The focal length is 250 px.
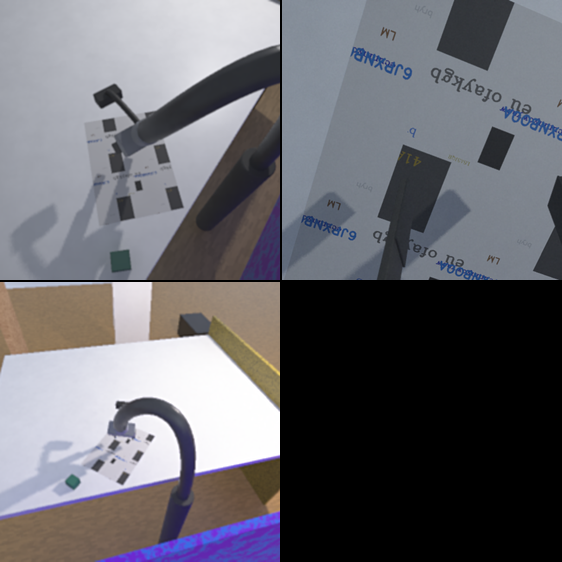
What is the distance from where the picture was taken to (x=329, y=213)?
0.638ft

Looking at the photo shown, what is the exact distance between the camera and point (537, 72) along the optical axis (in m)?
0.155

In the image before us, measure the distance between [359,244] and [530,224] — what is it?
12.9 cm

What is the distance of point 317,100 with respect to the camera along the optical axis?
0.591 feet

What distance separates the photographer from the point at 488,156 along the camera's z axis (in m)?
0.170

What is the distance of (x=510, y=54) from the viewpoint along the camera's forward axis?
15.5 centimetres

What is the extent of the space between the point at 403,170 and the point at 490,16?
0.388 ft

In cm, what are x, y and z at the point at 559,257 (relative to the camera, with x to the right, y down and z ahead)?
(10.5, 9.0, 17.6)

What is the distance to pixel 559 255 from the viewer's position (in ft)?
0.576

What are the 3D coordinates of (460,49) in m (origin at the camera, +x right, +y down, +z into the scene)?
(0.025, -0.059, 0.160)

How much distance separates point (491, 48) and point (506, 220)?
12.2cm

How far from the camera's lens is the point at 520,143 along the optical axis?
16.5cm

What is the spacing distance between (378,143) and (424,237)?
7.8 cm

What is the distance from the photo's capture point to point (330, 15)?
0.168 meters

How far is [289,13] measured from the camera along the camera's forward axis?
0.172m

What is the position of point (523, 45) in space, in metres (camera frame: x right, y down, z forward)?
(0.066, -0.062, 0.153)
